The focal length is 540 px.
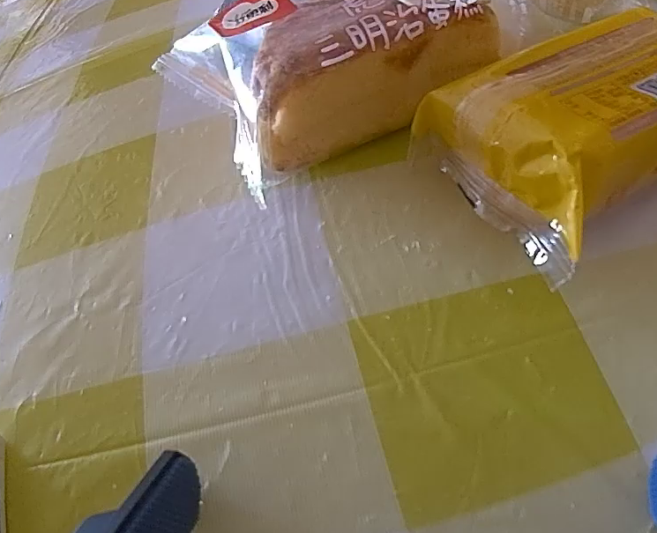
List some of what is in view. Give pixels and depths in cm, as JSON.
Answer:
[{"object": "yellow-checked table", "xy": [428, 359], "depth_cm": 12.8}, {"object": "yellow packet", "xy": [604, 112], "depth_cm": 12.0}]

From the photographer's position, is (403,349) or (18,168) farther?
(18,168)

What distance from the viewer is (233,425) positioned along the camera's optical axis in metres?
0.125

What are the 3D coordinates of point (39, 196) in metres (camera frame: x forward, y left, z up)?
(0.201, 0.120, 0.030)

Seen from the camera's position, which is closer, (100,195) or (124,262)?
(124,262)

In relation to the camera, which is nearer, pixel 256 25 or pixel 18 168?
pixel 256 25

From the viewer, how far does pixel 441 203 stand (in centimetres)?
16.1

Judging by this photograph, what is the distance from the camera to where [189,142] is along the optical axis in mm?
203

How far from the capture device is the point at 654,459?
94 mm

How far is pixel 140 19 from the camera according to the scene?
1.003 ft

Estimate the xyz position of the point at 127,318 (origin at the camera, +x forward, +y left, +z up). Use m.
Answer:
(0.152, 0.059, -0.014)

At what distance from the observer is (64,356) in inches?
5.78

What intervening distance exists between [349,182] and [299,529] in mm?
107

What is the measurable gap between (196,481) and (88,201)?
123 mm

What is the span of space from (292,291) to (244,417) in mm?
38

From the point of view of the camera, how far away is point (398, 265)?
0.148 m

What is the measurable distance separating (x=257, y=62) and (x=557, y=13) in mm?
117

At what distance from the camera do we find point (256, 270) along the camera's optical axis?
0.155m
